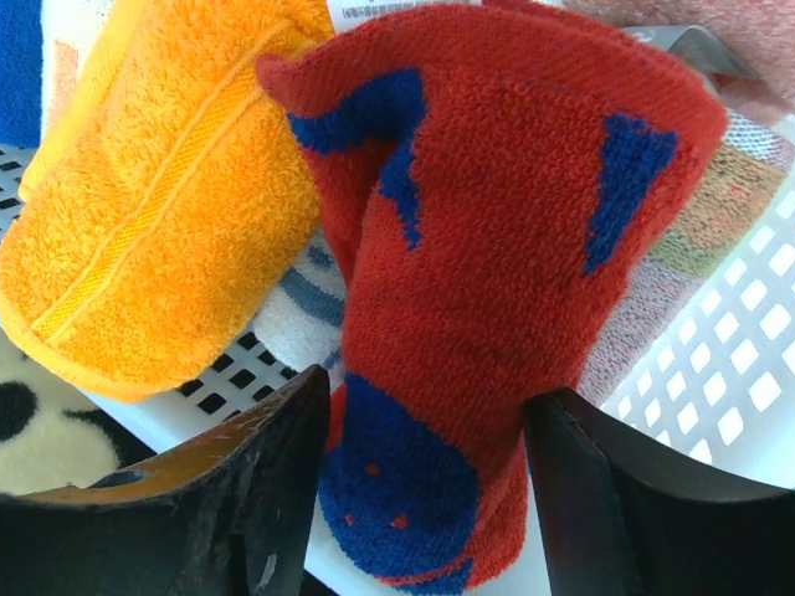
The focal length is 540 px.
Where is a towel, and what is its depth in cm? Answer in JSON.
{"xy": [163, 229], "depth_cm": 12.4}
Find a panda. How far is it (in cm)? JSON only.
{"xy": [16, 437], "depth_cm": 18.7}
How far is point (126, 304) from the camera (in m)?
0.134
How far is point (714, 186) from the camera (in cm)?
11.6
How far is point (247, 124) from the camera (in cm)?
11.5
